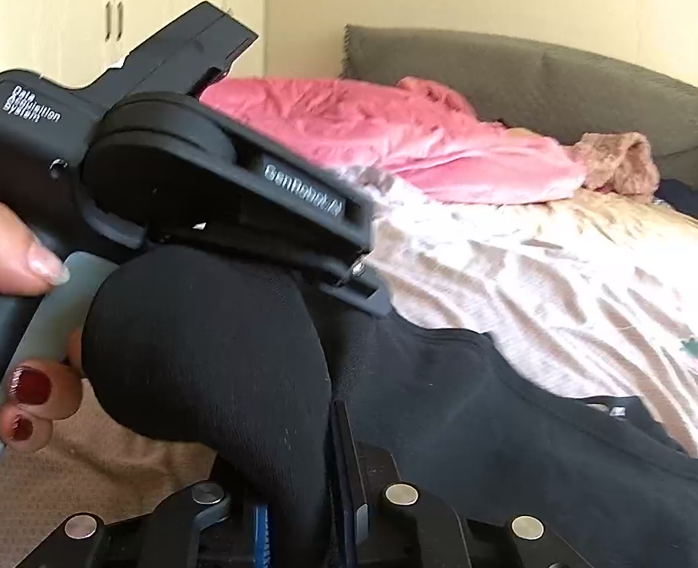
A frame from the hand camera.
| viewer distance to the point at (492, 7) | 174.0 centimeters |
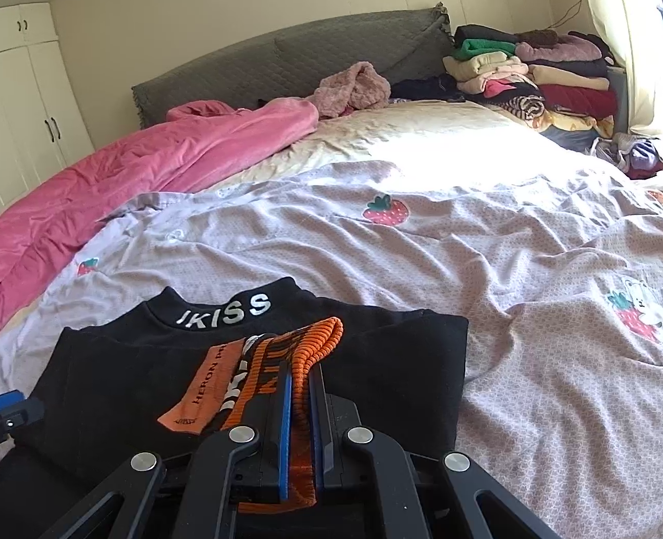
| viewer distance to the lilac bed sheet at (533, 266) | 25.2 centimeters |
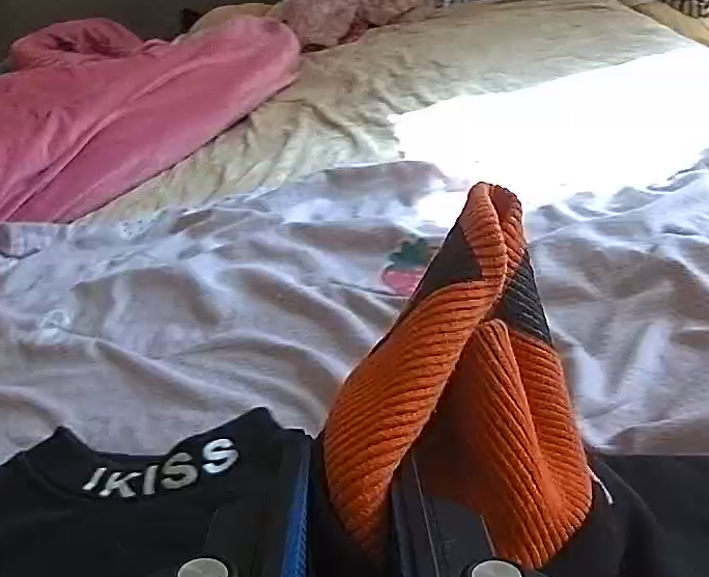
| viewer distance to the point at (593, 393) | 29.4 centimeters |
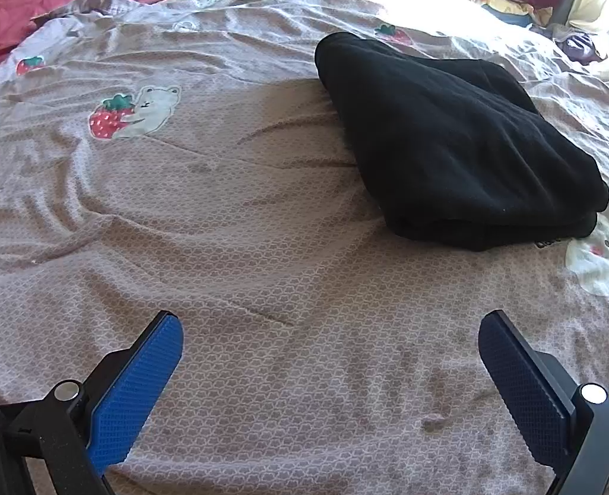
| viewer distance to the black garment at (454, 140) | 20.0 centimeters |
